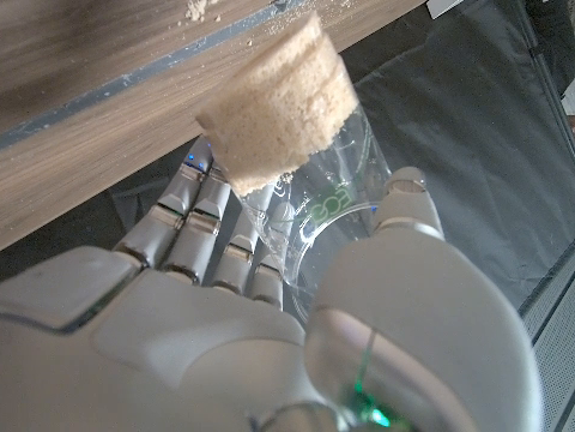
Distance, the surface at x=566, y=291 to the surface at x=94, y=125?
Around 2515 millimeters.
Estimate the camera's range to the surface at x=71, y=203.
Around 357 millimeters.
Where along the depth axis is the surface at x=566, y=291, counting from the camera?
Around 1839 millimeters.
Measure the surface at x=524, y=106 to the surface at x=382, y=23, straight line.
Around 603 millimeters.
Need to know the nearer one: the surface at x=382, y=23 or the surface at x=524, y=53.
The surface at x=382, y=23.
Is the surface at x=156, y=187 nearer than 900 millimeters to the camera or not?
Yes.
